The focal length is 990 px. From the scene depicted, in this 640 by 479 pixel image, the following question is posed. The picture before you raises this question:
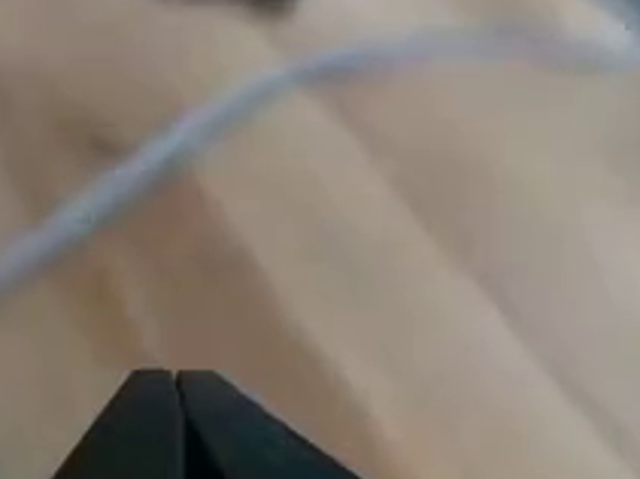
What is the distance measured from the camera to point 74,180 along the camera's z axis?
0.855ft

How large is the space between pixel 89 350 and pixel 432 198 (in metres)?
0.115

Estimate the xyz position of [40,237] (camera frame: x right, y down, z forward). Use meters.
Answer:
(-0.071, 0.000, 0.243)

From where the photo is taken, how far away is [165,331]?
0.232 metres

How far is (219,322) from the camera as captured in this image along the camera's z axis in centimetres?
24.0

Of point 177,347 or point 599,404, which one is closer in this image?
point 177,347

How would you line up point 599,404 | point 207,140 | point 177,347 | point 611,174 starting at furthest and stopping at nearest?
point 611,174 → point 207,140 → point 599,404 → point 177,347

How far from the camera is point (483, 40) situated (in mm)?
361

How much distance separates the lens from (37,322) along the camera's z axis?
22.4 centimetres

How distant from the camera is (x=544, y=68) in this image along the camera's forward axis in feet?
1.171

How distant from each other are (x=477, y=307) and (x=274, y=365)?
0.198 feet

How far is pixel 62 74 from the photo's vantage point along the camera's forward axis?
29.2cm

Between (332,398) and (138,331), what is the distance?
0.156ft

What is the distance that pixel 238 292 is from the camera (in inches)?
9.75

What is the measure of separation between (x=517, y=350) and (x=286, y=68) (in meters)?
0.119

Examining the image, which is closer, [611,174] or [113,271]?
[113,271]

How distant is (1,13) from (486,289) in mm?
172

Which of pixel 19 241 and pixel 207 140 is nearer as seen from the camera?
pixel 19 241

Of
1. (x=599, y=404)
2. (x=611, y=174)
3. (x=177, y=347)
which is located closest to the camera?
(x=177, y=347)

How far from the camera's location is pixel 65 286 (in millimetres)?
234

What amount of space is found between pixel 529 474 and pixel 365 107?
13.0cm

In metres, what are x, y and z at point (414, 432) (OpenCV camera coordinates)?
(0.020, 0.044, 0.232)

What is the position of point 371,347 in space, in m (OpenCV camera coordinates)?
(0.011, 0.026, 0.247)
